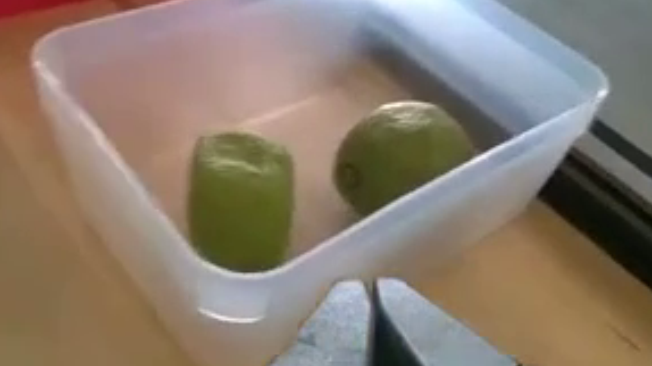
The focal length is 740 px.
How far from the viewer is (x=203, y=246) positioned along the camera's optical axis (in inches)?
10.04

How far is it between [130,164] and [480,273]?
146mm

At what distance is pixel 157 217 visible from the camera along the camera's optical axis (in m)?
0.20

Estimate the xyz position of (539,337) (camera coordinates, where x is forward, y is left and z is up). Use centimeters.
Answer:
(27.5, -7.9, -5.7)

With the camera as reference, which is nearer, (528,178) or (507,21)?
(528,178)

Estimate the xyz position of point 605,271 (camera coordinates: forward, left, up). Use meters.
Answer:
(0.305, -0.114, -0.036)

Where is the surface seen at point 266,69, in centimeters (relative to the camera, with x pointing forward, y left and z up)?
(32.8, 2.6, 5.0)

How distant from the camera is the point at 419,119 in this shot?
0.929ft

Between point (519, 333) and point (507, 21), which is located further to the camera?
point (507, 21)

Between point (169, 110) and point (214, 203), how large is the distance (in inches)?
2.72

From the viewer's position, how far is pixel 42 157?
0.30m

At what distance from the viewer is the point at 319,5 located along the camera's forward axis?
0.33 m

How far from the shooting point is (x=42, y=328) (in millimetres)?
244

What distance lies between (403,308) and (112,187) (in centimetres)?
15.3

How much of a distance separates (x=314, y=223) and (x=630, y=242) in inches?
5.10

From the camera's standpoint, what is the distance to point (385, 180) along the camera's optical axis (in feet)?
0.90

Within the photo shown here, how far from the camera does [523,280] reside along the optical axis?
11.58 inches

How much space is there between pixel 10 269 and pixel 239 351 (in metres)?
0.10

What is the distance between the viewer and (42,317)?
24.7 centimetres

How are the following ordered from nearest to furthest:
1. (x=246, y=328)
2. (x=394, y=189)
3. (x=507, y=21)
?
(x=246, y=328) < (x=394, y=189) < (x=507, y=21)

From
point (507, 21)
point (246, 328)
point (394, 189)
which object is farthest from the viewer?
point (507, 21)

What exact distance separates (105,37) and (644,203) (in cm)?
22.4

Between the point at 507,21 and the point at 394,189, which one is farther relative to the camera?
the point at 507,21
